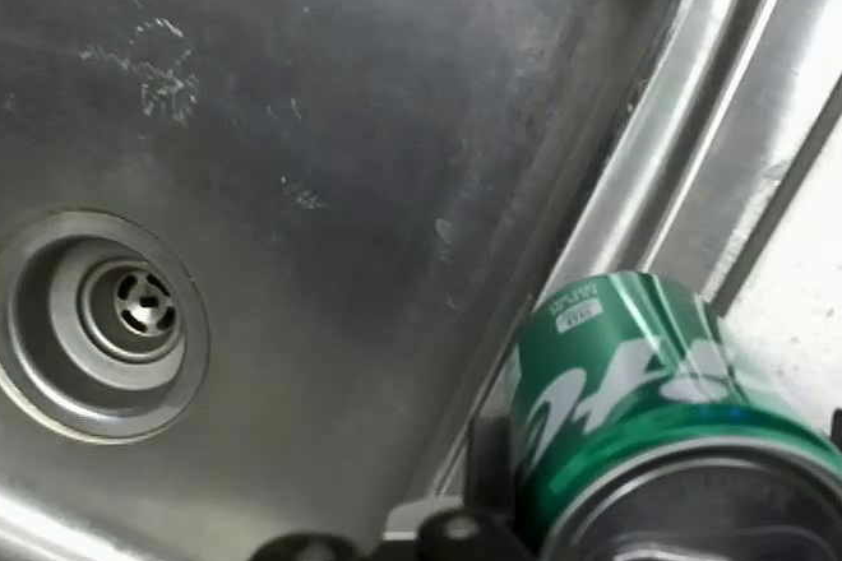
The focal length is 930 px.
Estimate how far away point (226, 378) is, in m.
0.44
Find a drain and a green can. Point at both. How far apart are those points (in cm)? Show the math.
Drain: pixel (89, 298), depth ≈ 47.9 cm
Green can: pixel (690, 499), depth ≈ 13.8 cm
Gap across the image ≈ 24.6 cm
Depth gap = 47.9 - 13.8 = 34.1 cm
Total distance = √(gap across the image² + depth gap²) = √(24.6² + 34.1²) = 42.0 cm
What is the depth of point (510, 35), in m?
0.37
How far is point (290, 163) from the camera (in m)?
0.40
